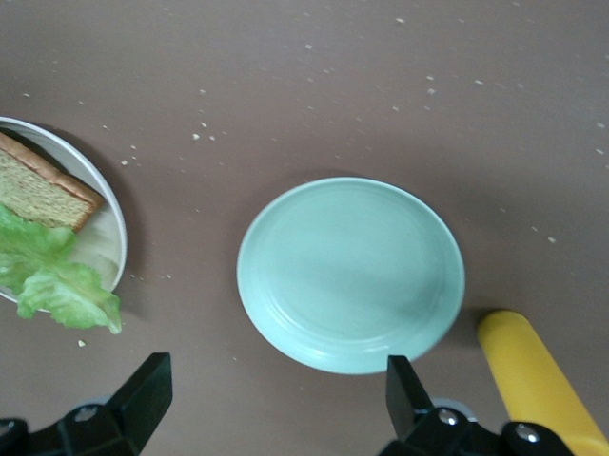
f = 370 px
Input: Can you see whether the point at column 89, row 42 or the point at column 38, row 290 is farther from the camera?
Output: the point at column 38, row 290
Input: How long would a straight line from the point at column 451, row 365 to the point at column 254, row 335 be (meters)?
Output: 0.206 m
Input: Is the point at column 14, row 60 nearer than 0.2 m to the camera or not? (Y/N)
Output: N
Input: Can you tell how far the point at column 254, row 335 is from the camera (meters)?
Output: 0.394 m
Input: Say which is nearer to the lens: the point at column 372, row 181 or the point at column 451, row 365.
Output: the point at column 372, row 181
